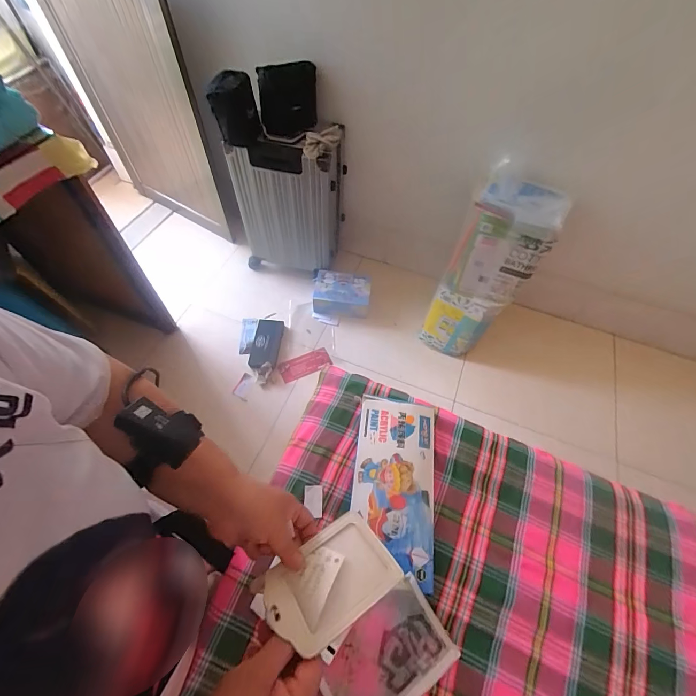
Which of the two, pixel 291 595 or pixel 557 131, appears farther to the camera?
pixel 557 131

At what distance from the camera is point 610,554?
587 mm

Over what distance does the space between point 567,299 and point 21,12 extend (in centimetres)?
263.7

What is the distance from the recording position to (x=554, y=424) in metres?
1.298

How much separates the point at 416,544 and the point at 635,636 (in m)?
0.360

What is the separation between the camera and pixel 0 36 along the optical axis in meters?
1.405

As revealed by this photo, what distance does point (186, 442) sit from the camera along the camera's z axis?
0.306m

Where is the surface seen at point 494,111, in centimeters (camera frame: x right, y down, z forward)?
(44.9, -72.5, 104.3)

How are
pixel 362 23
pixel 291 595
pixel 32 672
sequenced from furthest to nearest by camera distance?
pixel 362 23, pixel 291 595, pixel 32 672

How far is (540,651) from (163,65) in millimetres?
1807

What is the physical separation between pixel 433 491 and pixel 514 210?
3.003 ft

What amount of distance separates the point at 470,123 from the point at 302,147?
53.0cm

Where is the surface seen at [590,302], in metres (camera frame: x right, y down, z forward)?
(1.162, -0.219, 1.627)

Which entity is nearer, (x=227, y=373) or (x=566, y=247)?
(x=227, y=373)

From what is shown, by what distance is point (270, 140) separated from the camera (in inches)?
45.34

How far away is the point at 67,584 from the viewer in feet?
0.616

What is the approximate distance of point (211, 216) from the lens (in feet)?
5.984

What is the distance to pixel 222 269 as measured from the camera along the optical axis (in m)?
1.649

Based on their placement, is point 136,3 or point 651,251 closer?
point 136,3

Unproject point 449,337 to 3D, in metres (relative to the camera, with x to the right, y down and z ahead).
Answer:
(0.404, -0.044, 1.355)

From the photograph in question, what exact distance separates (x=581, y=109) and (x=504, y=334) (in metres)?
0.799

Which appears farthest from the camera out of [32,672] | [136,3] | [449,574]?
[136,3]

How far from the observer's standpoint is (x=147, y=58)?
115.9cm
